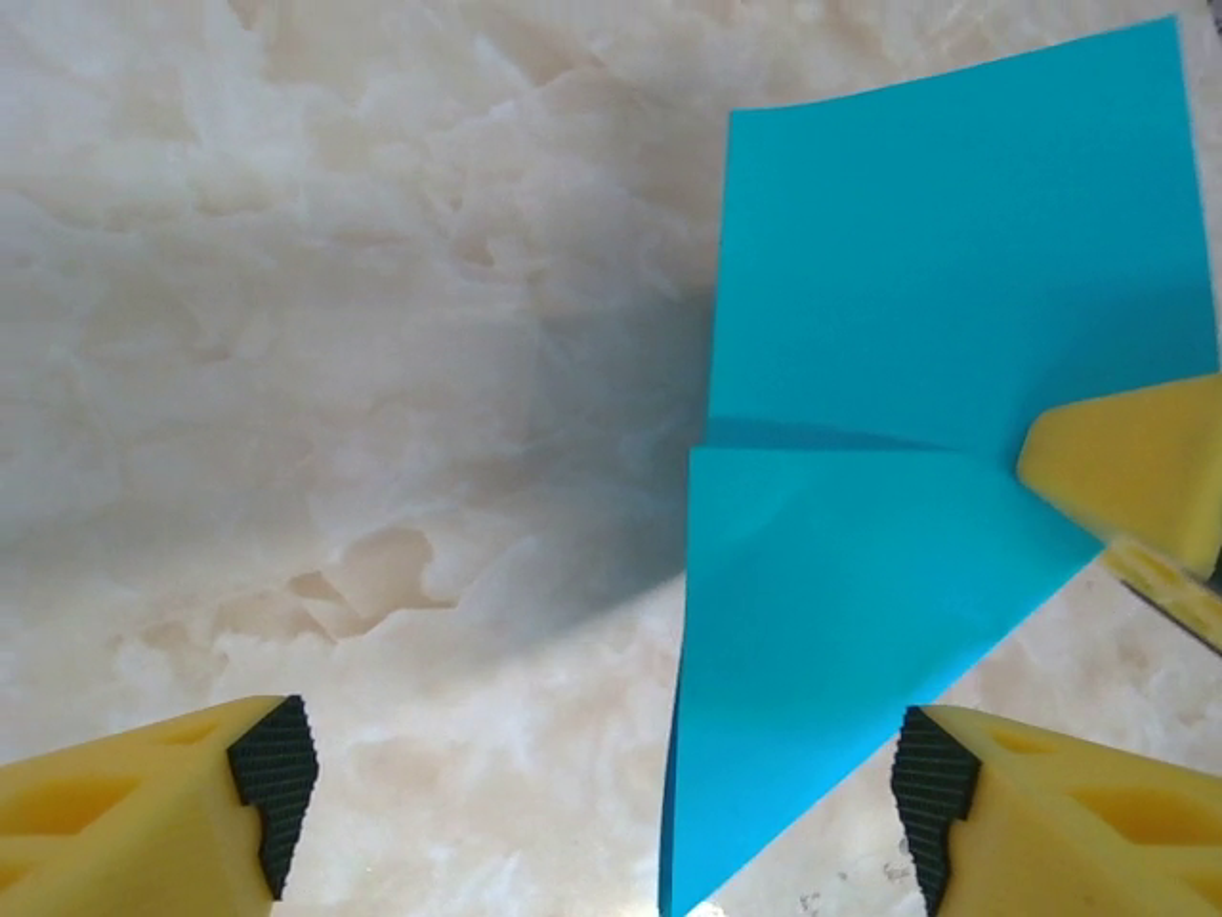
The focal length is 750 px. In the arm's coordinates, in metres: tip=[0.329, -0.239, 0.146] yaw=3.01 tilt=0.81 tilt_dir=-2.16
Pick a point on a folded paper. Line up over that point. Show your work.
Folded paper: at (917, 383)
Spot straight below the gripper: (401, 693)
Gap right in the picture ≈ 0.083 m
Gap up in the picture ≈ 0.067 m
Picture right, in the arm's axes = (cos(yaw), sin(yaw)) = (cos(3.01), sin(3.01)) = (-0.991, 0.131)
Picture up, in the arm's axes = (-sin(yaw), cos(yaw)) = (-0.131, -0.991)
Move = gap right × picture right + gap up × picture up = 0.083 × (-0.991, 0.131) + 0.067 × (-0.131, -0.991) = (-0.091, -0.056) m
Goal = tip + move = (0.329, -0.239) + (-0.091, -0.056) = (0.238, -0.295) m
Length of the move = √((-0.091)² + (-0.056)²) = 0.107 m
Lined up before moving (within 0.02 m)? 0.107 ≥ 0.02, so no
